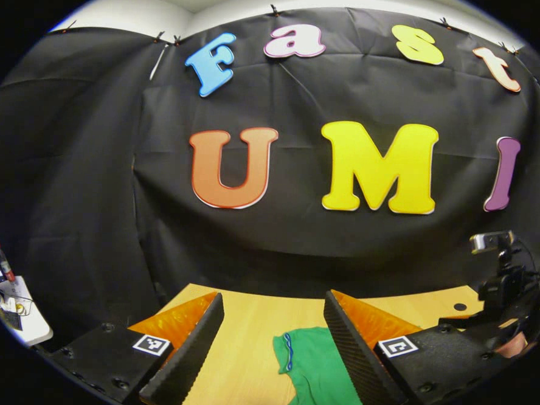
- viewer distance to the table at column 245, row 343: 363 mm.
- point-to-point distance the point at column 162, row 248–the table at column 245, row 343: 460 mm.
- camera depth of the point at column 162, row 248: 602 mm.
- the point at column 380, row 284 observed depth: 559 mm.
